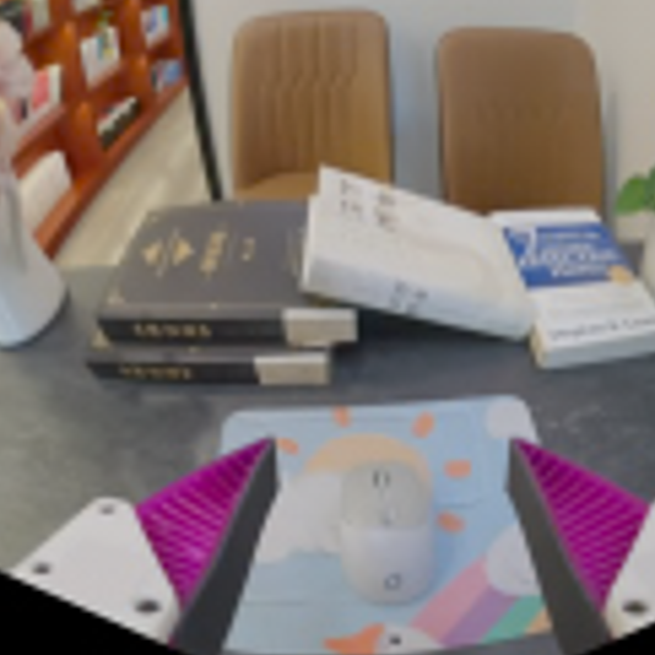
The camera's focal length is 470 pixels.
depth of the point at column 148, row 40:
2812 mm.
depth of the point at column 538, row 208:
975 mm.
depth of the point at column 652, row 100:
768 mm.
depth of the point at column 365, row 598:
275 mm.
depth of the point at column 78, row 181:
2197 mm.
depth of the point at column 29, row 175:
1852 mm.
